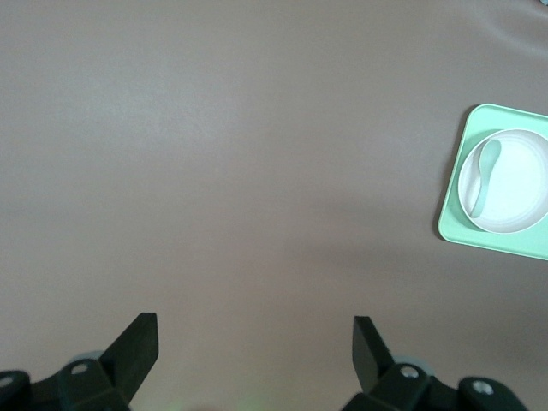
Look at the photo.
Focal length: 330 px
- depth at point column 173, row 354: 0.668 m
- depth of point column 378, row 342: 0.125 m
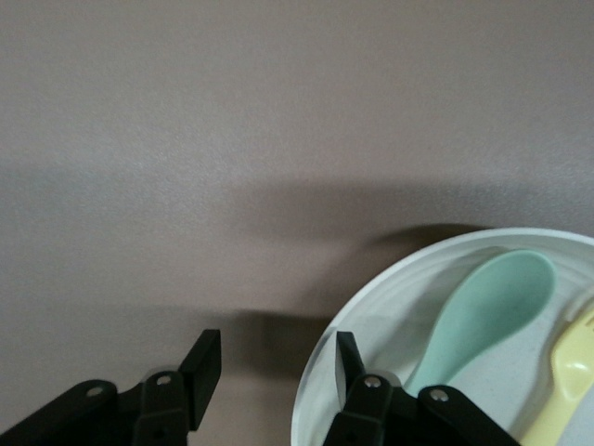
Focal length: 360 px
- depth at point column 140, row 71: 0.176 m
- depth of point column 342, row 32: 0.173 m
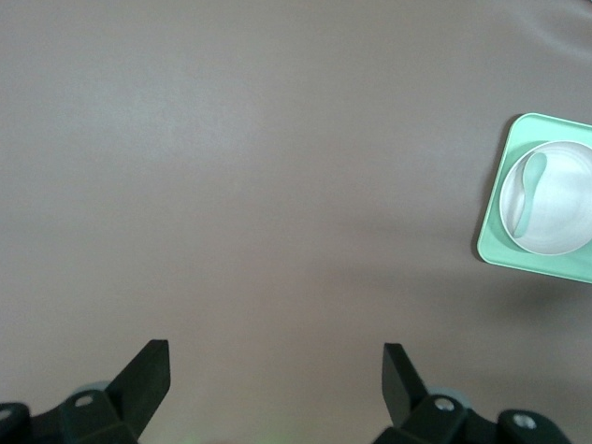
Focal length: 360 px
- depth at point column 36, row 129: 0.600 m
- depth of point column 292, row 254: 0.638 m
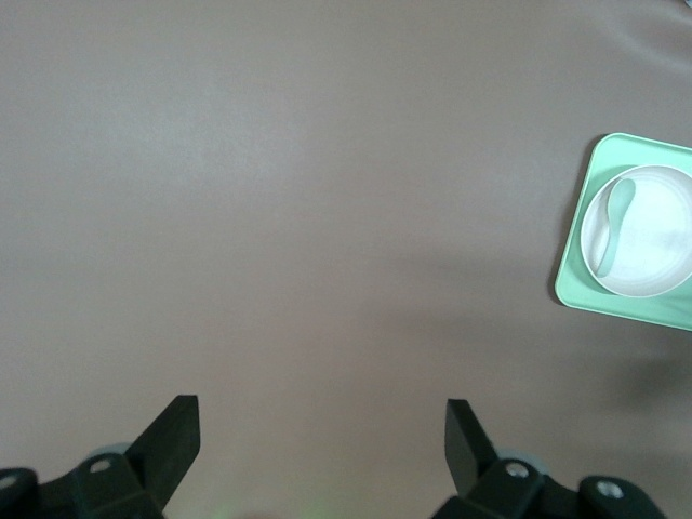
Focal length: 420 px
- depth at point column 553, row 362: 0.667 m
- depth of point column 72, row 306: 0.627 m
